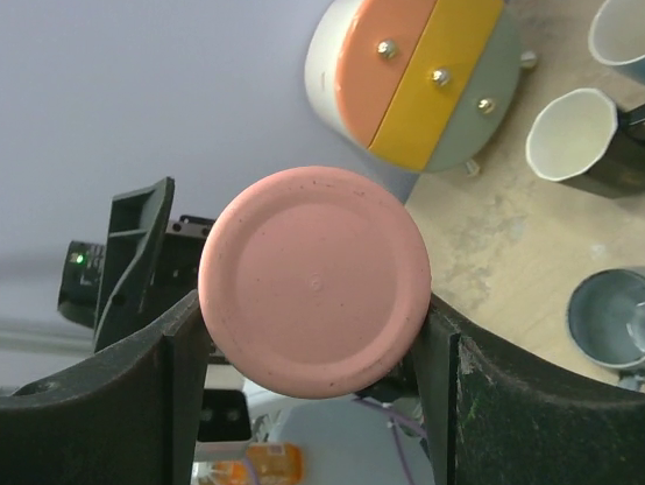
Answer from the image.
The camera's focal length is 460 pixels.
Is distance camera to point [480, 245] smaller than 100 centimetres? Yes
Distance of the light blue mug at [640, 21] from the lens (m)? 0.410 metres
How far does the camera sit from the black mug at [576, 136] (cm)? 41.1 centimetres
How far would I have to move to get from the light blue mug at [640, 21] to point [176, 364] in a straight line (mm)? 496 millimetres
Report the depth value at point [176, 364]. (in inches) 4.0 inches
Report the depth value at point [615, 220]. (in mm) 469 millimetres
